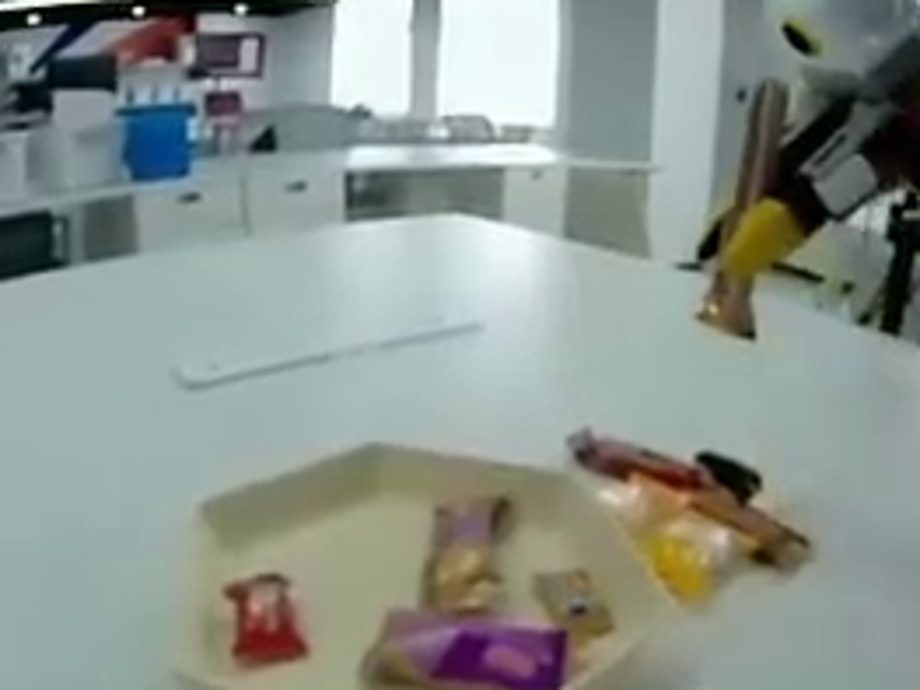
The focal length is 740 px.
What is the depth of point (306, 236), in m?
1.16
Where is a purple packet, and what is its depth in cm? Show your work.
Location: (446, 653)
Opposite edges: (379, 640), (565, 670)
Apparent span = sqrt((565 - 379)^2 + (670 - 640)^2) = 188 px
True span ≈ 7.3 cm
Depth = focal length * true span / apparent span = 740 * 7.3 / 188 = 28.7 cm
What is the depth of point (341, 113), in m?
3.81
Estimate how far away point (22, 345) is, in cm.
66.9
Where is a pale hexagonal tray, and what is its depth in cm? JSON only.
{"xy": [344, 520], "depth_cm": 38.2}
